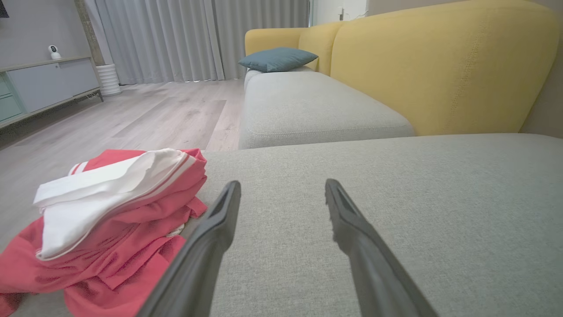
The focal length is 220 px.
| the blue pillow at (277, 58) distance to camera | 160.5 cm |
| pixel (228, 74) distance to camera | 353.6 cm |
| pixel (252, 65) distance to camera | 170.4 cm |
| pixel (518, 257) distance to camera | 20.9 cm |
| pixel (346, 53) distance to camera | 126.8 cm |
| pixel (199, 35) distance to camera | 319.2 cm |
